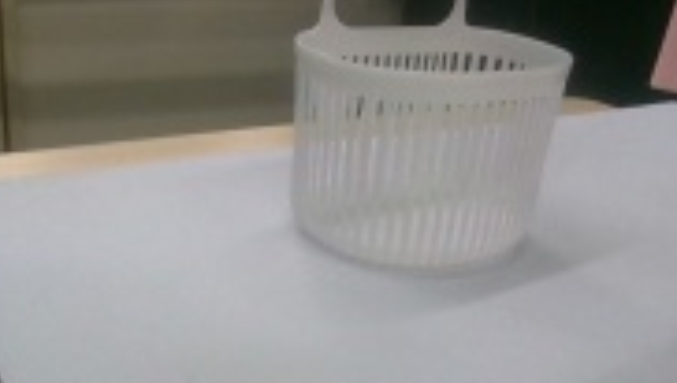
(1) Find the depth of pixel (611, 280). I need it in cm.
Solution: 38.9 cm
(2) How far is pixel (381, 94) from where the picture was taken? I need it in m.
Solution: 0.338 m
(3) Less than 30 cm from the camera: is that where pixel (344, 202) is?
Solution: nope
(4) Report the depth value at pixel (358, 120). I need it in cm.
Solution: 34.8 cm
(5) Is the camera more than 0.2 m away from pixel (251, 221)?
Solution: yep
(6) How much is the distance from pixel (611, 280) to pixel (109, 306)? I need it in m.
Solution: 0.232 m
